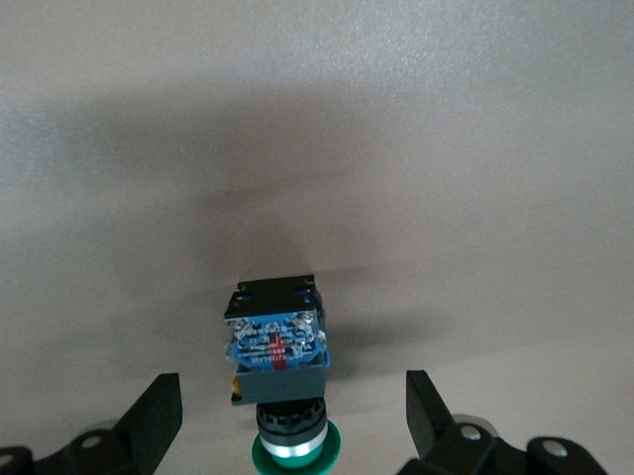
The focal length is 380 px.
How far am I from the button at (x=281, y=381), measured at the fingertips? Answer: 29 mm, roughly.
